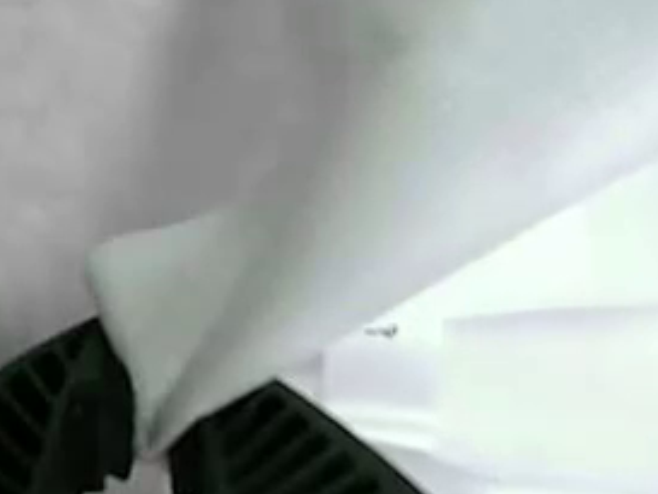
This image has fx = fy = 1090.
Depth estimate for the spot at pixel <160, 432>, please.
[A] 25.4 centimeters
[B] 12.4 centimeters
B
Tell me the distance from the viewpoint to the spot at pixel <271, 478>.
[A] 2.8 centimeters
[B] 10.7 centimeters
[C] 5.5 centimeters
B
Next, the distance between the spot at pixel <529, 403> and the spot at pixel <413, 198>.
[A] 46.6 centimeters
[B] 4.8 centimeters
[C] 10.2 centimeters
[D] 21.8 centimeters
B
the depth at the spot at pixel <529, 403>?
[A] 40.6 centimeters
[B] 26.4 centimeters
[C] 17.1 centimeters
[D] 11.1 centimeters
C
